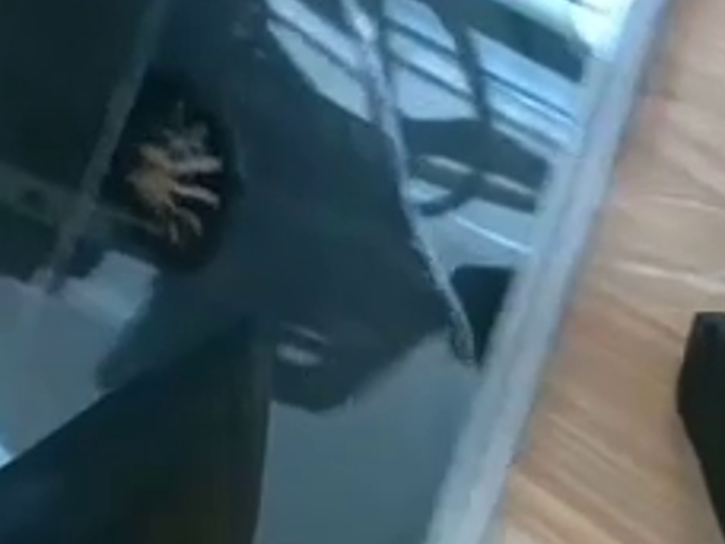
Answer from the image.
Compute the depth of the point at (214, 415) in camera coordinates. In mm, please. Just the number.
82

How long would a straight line from the point at (214, 415) to the point at (399, 319) be in mm? Just the number.
47

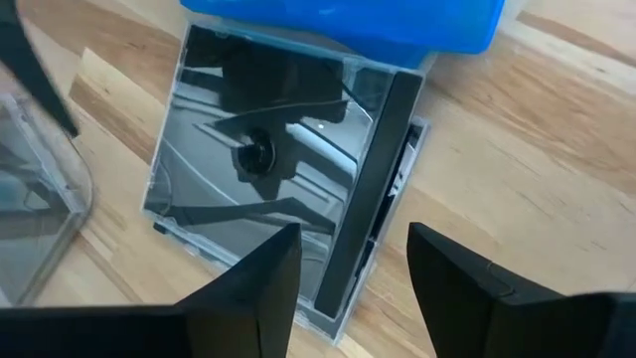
Compute the depth of the point at (107, 147) in camera coordinates. In mm, please. Just the number.
248

How long would a straight line from the point at (63, 143) to the point at (52, 291) be in mm? Just the number.
129

